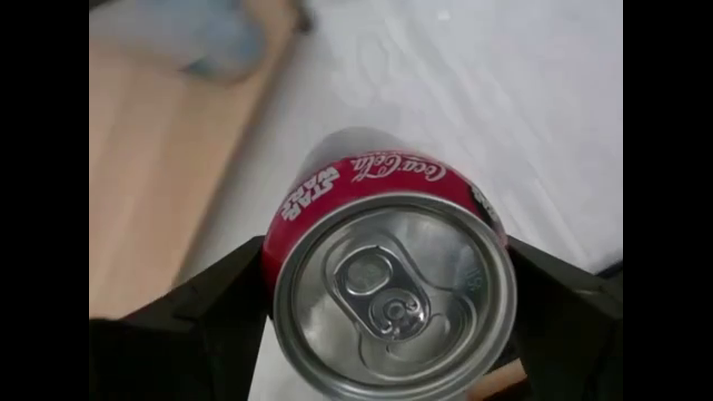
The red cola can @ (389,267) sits 8.3 cm from the camera.
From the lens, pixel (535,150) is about 26.2 cm away.
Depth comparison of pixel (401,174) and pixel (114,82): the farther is pixel (114,82).
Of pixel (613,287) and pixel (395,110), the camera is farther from pixel (395,110).
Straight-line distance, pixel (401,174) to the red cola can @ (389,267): 2.1 cm.
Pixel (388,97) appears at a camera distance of 26.2 cm.
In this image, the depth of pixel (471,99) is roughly 25.8 cm.
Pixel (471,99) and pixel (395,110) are 5.4 cm apart.
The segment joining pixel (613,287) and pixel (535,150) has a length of 20.3 cm.
